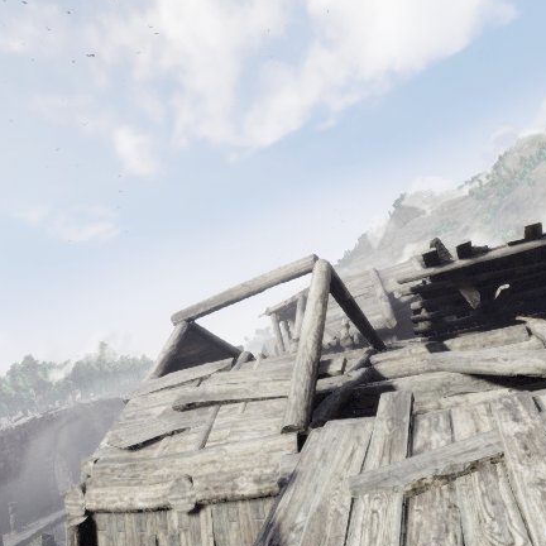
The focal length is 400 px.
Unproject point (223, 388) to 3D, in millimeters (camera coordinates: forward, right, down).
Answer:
(8000, -962, 2299)

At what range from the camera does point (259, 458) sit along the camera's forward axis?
6.32m

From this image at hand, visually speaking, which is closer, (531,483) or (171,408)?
(531,483)

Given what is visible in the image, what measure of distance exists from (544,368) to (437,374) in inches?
97.6

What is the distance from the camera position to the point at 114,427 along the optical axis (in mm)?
8864

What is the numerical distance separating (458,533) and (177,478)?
4.91 metres

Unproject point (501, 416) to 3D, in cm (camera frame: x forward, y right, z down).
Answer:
(448, 265, 168)

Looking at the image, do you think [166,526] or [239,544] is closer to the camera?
[239,544]

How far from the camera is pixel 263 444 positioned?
6320 mm

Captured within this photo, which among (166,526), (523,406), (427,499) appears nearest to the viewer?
(427,499)

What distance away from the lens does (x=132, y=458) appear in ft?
25.2

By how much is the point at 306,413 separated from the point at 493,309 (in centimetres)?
799

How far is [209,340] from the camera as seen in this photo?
1314 cm

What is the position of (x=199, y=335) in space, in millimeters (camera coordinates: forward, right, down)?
(12839, -2284, 2002)

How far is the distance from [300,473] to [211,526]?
262 cm

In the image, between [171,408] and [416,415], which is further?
[171,408]

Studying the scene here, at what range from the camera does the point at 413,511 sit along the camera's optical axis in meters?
3.72

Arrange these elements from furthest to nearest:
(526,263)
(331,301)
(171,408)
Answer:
(331,301), (526,263), (171,408)

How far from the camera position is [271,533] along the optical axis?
414 cm

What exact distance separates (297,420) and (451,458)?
2.62m

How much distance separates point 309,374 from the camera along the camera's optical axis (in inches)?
277

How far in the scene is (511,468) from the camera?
365cm

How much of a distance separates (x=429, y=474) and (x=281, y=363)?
4.57m
